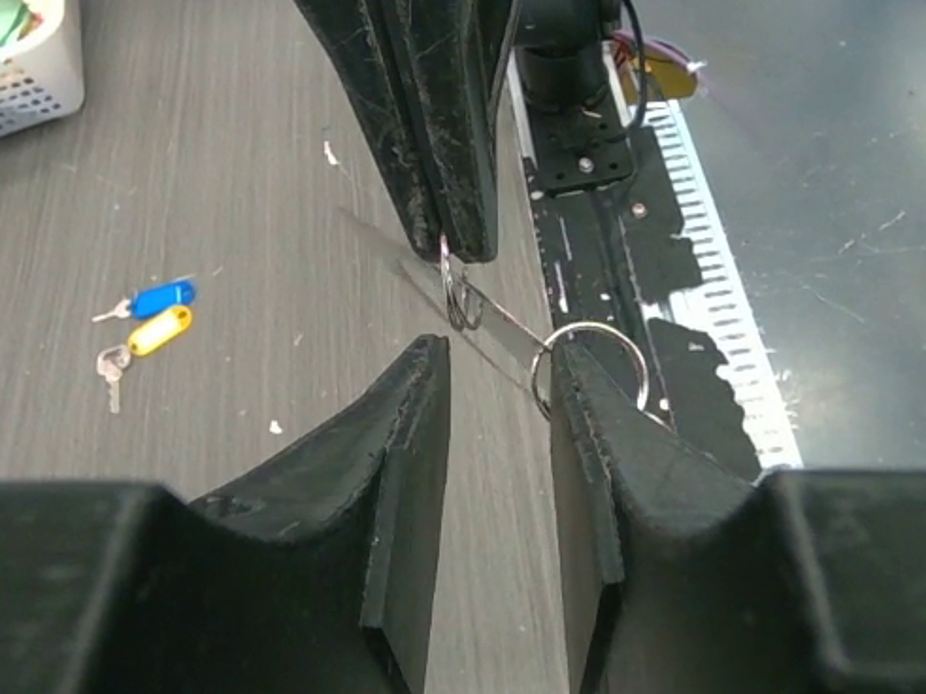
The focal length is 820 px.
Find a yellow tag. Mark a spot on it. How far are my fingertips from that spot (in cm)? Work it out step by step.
Where the fingertips would meet: at (495, 355), depth ≈ 14.9 cm
Yellow tag: at (172, 319), depth ≈ 58.9 cm
Ahead = object depth - fingertip depth = 58.9 - 14.9 = 44.0 cm
Right of the fingertips ≈ -24.1 cm
Down from the fingertips ≈ 2.7 cm
Straight-line distance = √(ahead² + right² + down²) = √(44.0² + (-24.1)² + 2.7²) = 50.2 cm
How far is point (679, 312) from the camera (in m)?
0.54
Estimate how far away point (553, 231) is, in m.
0.59
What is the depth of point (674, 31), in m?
0.69
